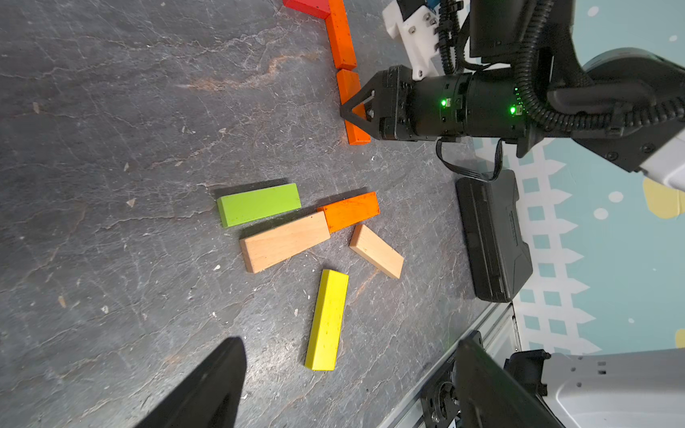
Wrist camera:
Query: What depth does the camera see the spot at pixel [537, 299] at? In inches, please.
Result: 24.4
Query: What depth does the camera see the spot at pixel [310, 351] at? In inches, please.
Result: 10.7
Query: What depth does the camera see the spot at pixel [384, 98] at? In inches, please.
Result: 11.0
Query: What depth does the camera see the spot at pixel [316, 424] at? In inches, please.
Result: 10.8
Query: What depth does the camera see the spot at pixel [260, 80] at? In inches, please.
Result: 10.7
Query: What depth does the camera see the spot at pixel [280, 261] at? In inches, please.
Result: 10.5
